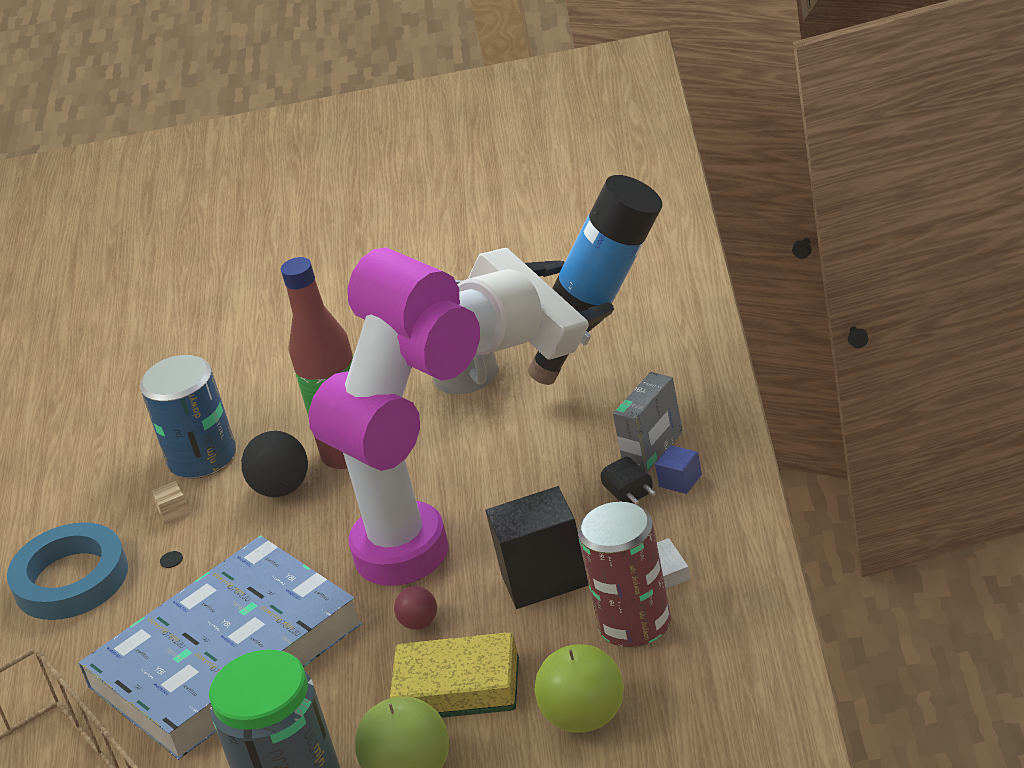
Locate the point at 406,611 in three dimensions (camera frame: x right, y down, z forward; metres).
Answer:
(-0.096, 0.208, 2.115)

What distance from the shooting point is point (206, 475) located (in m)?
2.378

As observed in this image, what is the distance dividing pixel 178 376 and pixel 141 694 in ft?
1.258

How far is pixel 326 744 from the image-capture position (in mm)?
1932

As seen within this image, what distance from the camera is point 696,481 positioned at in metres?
2.233

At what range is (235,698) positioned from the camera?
189.0 cm

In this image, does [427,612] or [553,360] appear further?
[553,360]

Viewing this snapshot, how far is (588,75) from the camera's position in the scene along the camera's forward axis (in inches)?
114.09

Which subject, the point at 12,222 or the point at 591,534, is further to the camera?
the point at 12,222

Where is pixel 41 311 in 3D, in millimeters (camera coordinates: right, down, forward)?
(-547, -84, 2694)

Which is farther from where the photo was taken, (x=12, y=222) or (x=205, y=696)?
(x=12, y=222)

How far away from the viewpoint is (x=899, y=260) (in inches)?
119.99

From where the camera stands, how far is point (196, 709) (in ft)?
6.753

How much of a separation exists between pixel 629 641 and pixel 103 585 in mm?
535

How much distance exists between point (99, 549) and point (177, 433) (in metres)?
0.142

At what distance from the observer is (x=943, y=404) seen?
320.1 centimetres

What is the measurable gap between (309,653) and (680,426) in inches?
17.30
